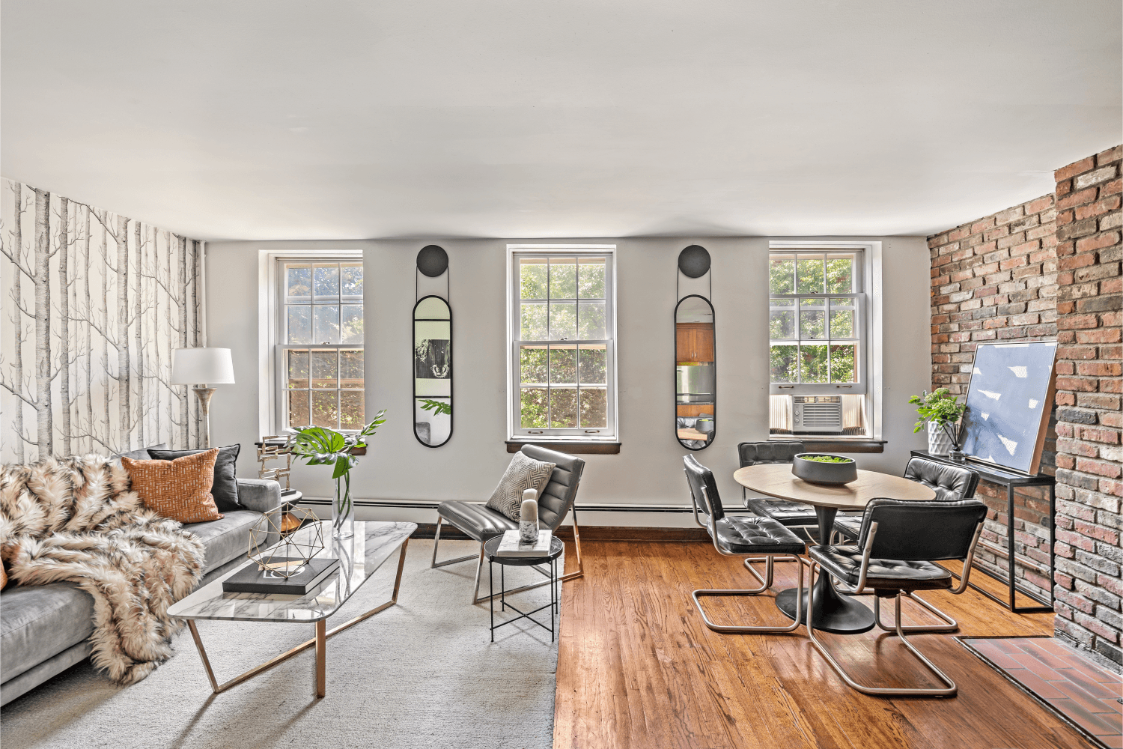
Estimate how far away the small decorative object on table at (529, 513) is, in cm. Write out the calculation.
Edges: (529, 488), (529, 544)
True span ≈ 29.5 cm
Apparent span = 544 − 488 = 56 px
Focal length ≈ 560 px
Depth = focal length × true span / apparent span = 560 × 29.5 / 56 = 295.0 cm
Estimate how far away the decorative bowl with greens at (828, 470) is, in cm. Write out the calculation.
Edges: (792, 466), (857, 470)
True span ≈ 35.6 cm
Apparent span = √((857 − 792)² + (470 − 466)²) = 65 px
Depth = focal length × true span / apparent span = 560 × 35.6 / 65 = 306.7 cm
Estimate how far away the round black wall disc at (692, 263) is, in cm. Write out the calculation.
Edges: (694, 244), (694, 278)
True span ≈ 27.9 cm
Apparent span = 278 − 244 = 34 px
Depth = focal length × true span / apparent span = 560 × 27.9 / 34 = 459.5 cm
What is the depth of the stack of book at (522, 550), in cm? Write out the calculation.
Edges: (499, 543), (551, 543)
True span ≈ 26.9 cm
Apparent span = 551 − 499 = 52 px
Depth = focal length × true span / apparent span = 560 × 26.9 / 52 = 289.7 cm
